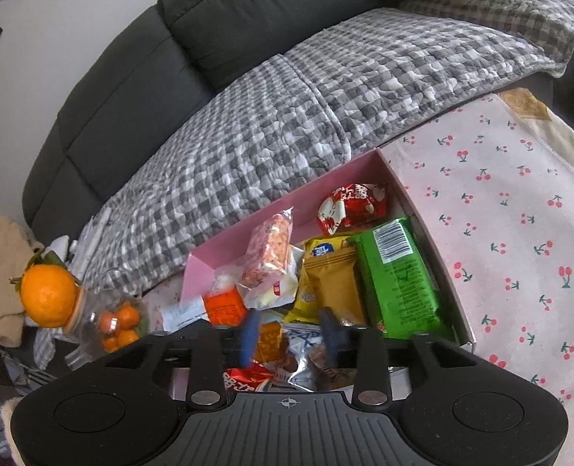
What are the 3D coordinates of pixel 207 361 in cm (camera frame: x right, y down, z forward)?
(-2.2, 3.5, 7.0)

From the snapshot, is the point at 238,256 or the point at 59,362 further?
the point at 59,362

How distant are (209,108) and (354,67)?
16.92 inches

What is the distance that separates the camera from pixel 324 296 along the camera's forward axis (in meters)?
0.204

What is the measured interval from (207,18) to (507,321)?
845 millimetres

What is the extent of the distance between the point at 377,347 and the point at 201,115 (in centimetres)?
70.5

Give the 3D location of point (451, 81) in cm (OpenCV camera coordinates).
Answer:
(18.5, -17.5, 24.9)

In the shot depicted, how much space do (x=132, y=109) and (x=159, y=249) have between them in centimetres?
59.4

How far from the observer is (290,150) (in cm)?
31.9

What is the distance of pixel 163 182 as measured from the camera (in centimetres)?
50.6

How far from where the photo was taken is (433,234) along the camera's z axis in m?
0.219

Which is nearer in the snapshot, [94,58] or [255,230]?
[255,230]

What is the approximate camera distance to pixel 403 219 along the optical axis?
19.4cm

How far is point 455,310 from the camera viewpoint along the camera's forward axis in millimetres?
138

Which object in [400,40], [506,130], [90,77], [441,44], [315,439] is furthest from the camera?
[90,77]

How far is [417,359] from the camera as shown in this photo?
0.232ft

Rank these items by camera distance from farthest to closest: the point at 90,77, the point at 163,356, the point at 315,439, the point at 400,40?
the point at 90,77 → the point at 400,40 → the point at 163,356 → the point at 315,439

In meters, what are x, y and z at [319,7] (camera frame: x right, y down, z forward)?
(0.076, -0.556, 0.534)

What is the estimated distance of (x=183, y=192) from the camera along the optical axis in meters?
0.384

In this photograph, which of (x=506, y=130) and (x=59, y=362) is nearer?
(x=506, y=130)

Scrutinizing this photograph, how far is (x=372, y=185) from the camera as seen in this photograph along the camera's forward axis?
0.258 metres

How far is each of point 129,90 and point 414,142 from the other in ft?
2.697

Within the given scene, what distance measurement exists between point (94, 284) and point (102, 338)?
0.567ft
